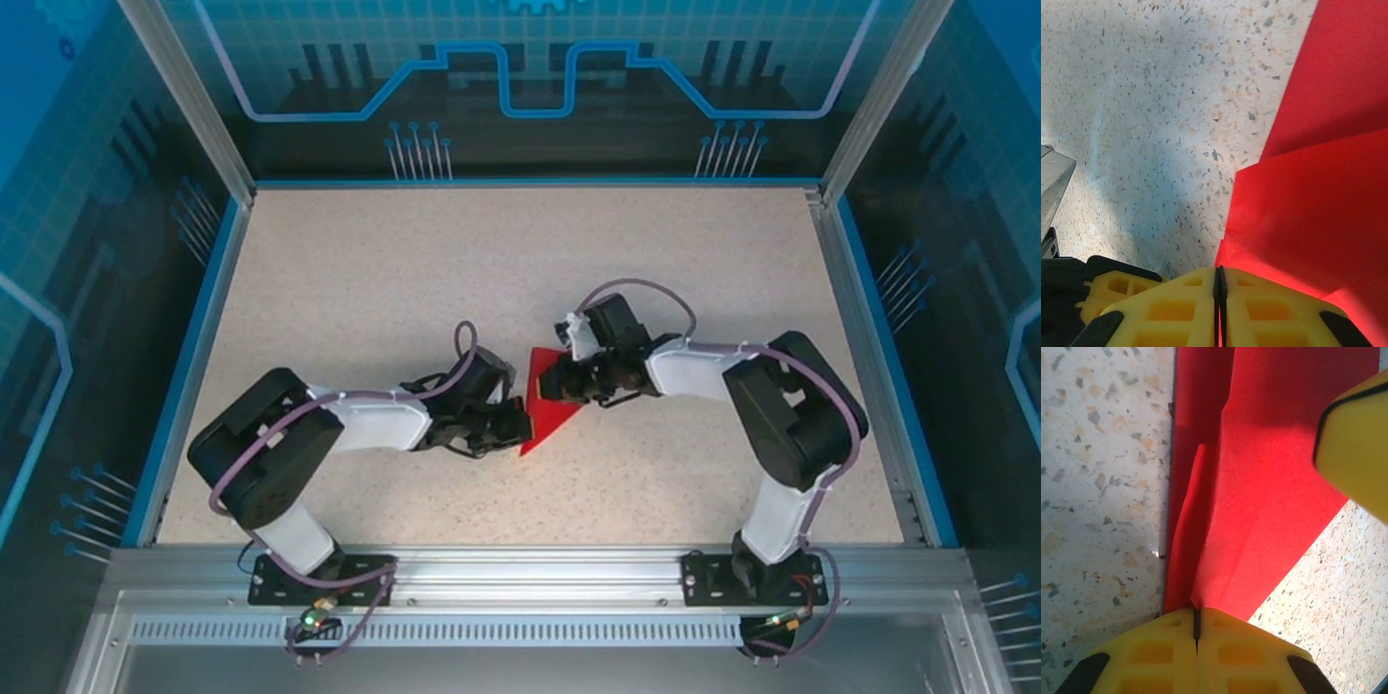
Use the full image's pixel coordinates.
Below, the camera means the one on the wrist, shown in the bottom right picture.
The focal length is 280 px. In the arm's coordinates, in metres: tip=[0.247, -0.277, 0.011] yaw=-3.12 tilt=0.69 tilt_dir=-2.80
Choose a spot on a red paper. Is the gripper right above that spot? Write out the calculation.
Red paper: pixel (1273, 477)
Where the gripper would land: (1192, 619)
Gap right in the image ≈ 0.036 m
Gap up in the image ≈ 0.045 m
Image right, in the arm's axes = (cos(yaw), sin(yaw)) = (cos(-3.12), sin(-3.12)) = (-1.000, -0.022)
Image up, in the arm's axes = (-sin(yaw), cos(yaw)) = (0.022, -1.000)
Move = gap right × image right + gap up × image up = 0.036 × (-1.000, -0.022) + 0.045 × (0.022, -1.000) = (-0.035, -0.046) m
Goal = tip + move = (0.247, -0.277) + (-0.035, -0.046) = (0.212, -0.323) m
Length of the move = √((-0.035)² + (-0.046)²) = 0.058 m
Lined up (within 0.02 m)? 0.058 ≥ 0.02, so no
